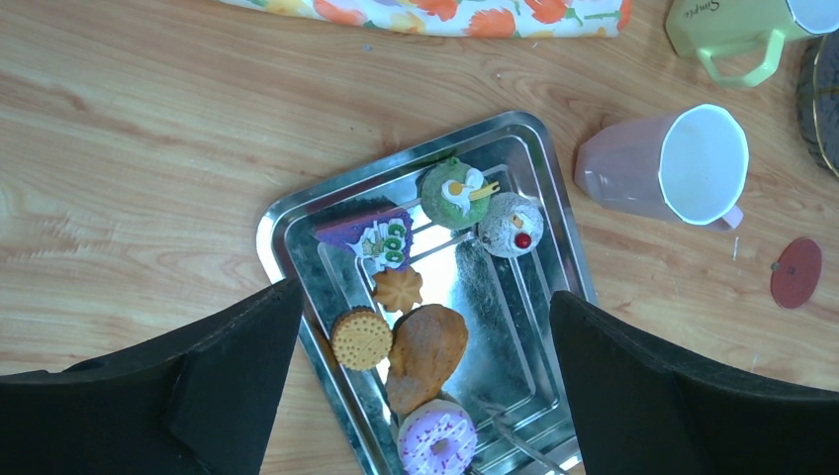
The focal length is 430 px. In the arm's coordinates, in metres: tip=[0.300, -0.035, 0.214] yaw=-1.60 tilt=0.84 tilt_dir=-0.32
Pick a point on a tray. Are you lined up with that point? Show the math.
Tray: pixel (505, 383)
Where the gripper would land if lowered vertically: (358, 248)
Gap right in the image ≈ 0.144 m
Gap up in the image ≈ -0.134 m
Image right, in the arm's axes = (cos(yaw), sin(yaw)) = (cos(-1.60), sin(-1.60)) = (-0.029, -1.000)
Image up, in the arm's axes = (-sin(yaw), cos(yaw)) = (1.000, -0.029)
Move = gap right · image right + gap up · image up = 0.144 · (-0.029, -1.000) + (-0.134) · (1.000, -0.029) = (-0.138, -0.140) m
Target = tip + move = (0.300, -0.035) + (-0.138, -0.140) = (0.162, -0.175) m
Distance to move = √((-0.138)² + (-0.140)²) = 0.197 m
Lined up (within 0.02 m)? 0.197 ≥ 0.02, so no
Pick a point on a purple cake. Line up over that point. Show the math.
Purple cake: pixel (374, 237)
Where the gripper would land if lowered vertically: (358, 248)
Gap right in the image ≈ 0.012 m
Gap up in the image ≈ 0.008 m
Image right, in the arm's axes = (cos(yaw), sin(yaw)) = (cos(-1.60), sin(-1.60)) = (-0.029, -1.000)
Image up, in the arm's axes = (-sin(yaw), cos(yaw)) = (1.000, -0.029)
Move = gap right · image right + gap up · image up = 0.012 · (-0.029, -1.000) + 0.008 · (1.000, -0.029) = (0.008, -0.012) m
Target = tip + move = (0.300, -0.035) + (0.008, -0.012) = (0.308, -0.047) m
Distance to move = √(0.008² + (-0.012)²) = 0.014 m
Lined up to begin with (within 0.02 m)? 0.014 < 0.02, so yes
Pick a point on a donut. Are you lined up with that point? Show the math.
Donut: pixel (438, 437)
Where the gripper would land if lowered vertically: (358, 248)
Gap right in the image ≈ 0.070 m
Gap up in the image ≈ -0.162 m
Image right, in the arm's axes = (cos(yaw), sin(yaw)) = (cos(-1.60), sin(-1.60)) = (-0.029, -1.000)
Image up, in the arm's axes = (-sin(yaw), cos(yaw)) = (1.000, -0.029)
Move = gap right · image right + gap up · image up = 0.070 · (-0.029, -1.000) + (-0.162) · (1.000, -0.029) = (-0.164, -0.065) m
Target = tip + move = (0.300, -0.035) + (-0.164, -0.065) = (0.136, -0.100) m
Distance to move = √((-0.164)² + (-0.065)²) = 0.176 m
Lined up (within 0.02 m)? 0.176 ≥ 0.02, so no
